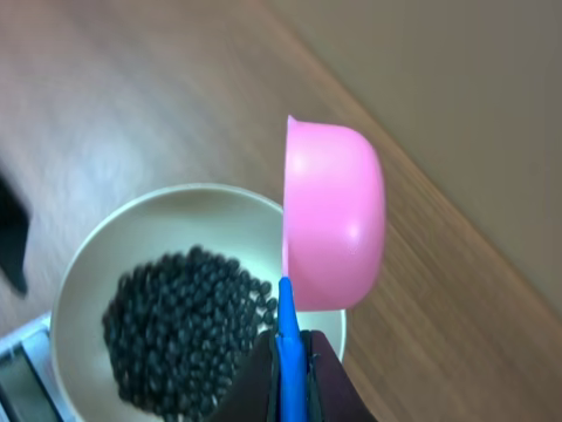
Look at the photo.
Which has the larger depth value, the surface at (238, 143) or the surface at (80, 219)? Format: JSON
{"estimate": "surface at (238, 143)"}

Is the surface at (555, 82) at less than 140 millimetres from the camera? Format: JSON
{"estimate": false}

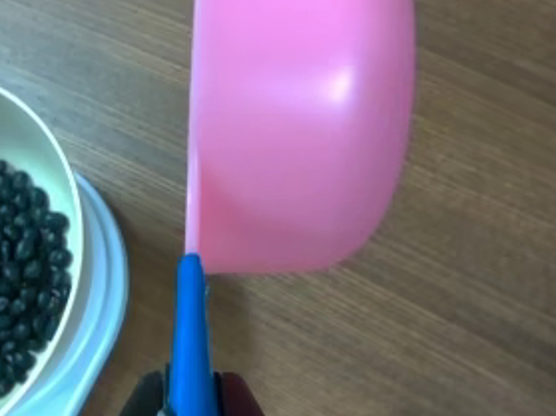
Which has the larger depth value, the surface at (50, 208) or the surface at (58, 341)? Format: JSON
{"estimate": "surface at (50, 208)"}

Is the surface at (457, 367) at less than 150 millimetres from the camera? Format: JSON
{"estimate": false}

